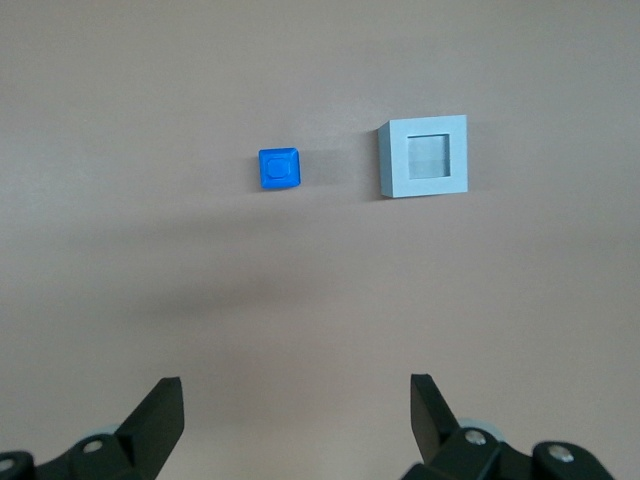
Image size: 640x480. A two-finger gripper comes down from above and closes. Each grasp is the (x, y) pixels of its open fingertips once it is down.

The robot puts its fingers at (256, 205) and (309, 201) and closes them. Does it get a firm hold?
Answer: No

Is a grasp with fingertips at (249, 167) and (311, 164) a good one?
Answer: Yes

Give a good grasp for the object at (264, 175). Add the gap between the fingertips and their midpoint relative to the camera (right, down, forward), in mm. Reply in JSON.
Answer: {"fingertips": [[253, 170], [307, 166]], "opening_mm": 66, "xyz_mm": [-54, -88, 473]}

